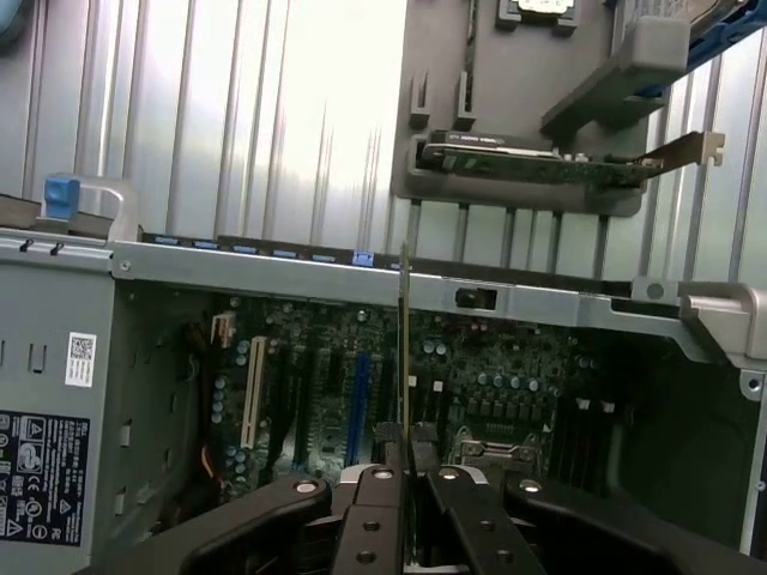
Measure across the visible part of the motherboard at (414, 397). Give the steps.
True size ≈ 31.9 cm
Opposite edges: (211, 397), (611, 397)
Size in the image = 611 - 211 = 400 px
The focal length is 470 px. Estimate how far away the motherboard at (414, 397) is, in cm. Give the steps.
Depth = focal length × true size / size in the image = 470 × 31.9 / 400 = 37.5 cm
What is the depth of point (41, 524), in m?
0.23
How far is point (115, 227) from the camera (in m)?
0.24
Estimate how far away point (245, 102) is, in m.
0.39
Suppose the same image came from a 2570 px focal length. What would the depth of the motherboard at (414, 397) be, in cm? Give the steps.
Depth = focal length × true size / size in the image = 2570 × 31.9 / 400 = 205.0 cm
